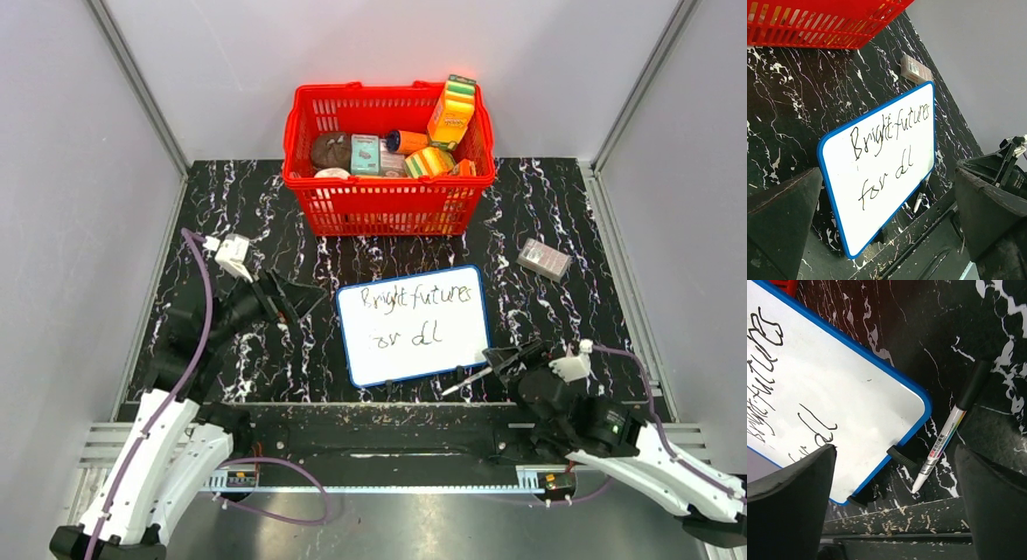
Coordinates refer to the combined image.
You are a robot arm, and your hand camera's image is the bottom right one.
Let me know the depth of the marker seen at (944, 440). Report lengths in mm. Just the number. 201
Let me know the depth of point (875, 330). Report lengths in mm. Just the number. 268
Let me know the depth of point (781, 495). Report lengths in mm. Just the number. 84
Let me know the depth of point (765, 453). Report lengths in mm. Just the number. 374
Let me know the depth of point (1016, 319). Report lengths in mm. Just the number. 145
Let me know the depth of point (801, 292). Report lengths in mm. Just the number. 425
